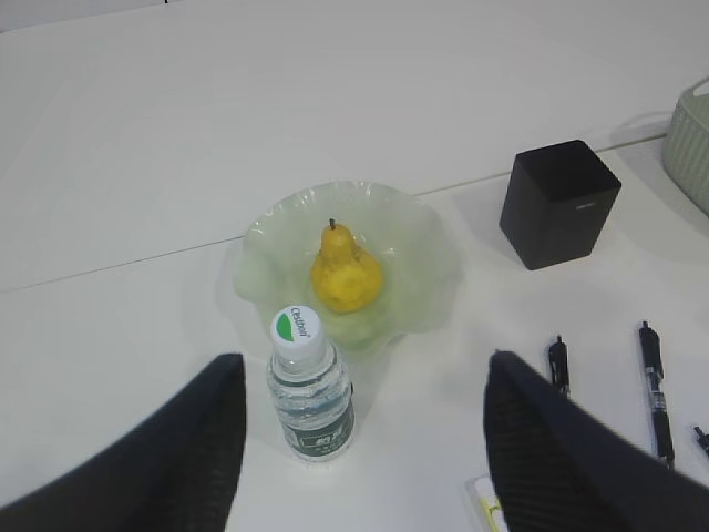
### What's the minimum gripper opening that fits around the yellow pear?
0.070 metres

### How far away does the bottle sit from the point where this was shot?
0.352 metres

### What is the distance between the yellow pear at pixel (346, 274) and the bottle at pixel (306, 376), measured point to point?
0.169 metres

